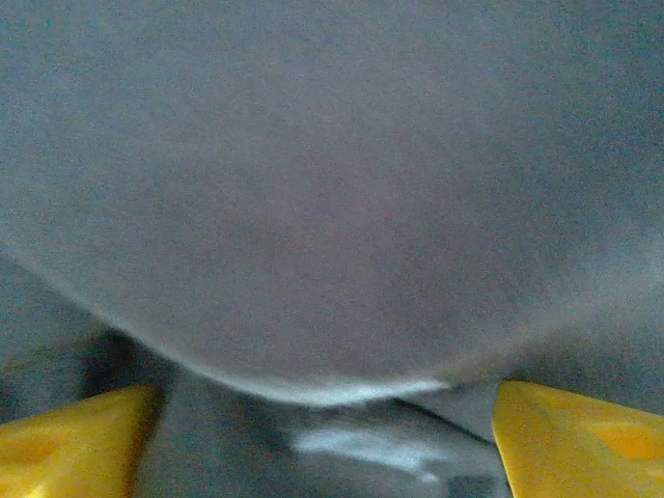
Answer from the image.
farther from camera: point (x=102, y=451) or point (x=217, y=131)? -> point (x=217, y=131)
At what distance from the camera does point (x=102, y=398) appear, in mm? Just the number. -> 81
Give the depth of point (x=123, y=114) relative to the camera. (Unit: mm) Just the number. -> 96
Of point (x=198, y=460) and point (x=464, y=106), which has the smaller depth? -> point (x=198, y=460)
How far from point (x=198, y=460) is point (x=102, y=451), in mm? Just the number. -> 30
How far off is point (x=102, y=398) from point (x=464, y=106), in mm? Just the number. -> 116
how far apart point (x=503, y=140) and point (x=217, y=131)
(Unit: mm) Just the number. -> 80
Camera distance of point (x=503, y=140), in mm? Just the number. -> 117
